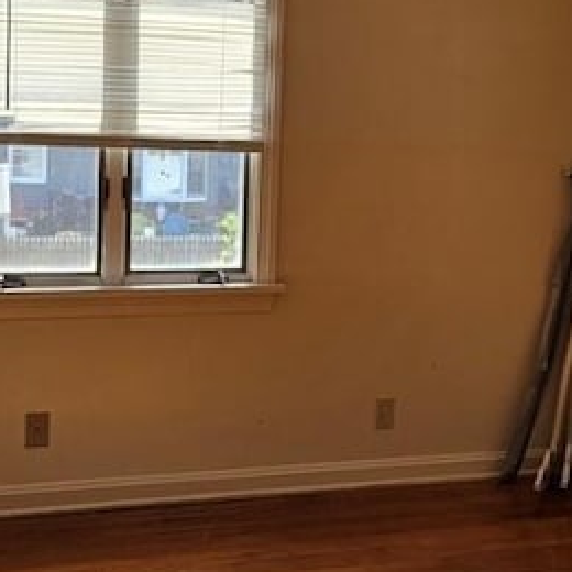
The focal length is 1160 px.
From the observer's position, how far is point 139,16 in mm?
3856

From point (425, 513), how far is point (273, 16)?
1.80 meters

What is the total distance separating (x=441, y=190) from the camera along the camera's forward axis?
423 centimetres

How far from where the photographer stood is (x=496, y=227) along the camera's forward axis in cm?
431

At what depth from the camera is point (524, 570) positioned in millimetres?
3628

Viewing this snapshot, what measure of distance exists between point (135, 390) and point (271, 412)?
0.49m

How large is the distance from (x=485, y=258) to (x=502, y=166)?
35 cm

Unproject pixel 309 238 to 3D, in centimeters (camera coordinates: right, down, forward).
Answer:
(8, -17, 414)

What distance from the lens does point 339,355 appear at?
4.24 m

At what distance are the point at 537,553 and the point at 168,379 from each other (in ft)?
4.50

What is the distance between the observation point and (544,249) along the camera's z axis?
438cm

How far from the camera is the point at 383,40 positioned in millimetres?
4079

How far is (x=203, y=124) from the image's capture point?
13.0ft

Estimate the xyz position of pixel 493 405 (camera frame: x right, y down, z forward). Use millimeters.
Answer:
(795, 456, 4440)

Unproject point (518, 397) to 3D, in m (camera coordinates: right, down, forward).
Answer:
(0.89, 0.43, 4.46)

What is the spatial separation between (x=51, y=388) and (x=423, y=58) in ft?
5.66

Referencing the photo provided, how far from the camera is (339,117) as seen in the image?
409 centimetres

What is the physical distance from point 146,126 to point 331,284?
2.84ft
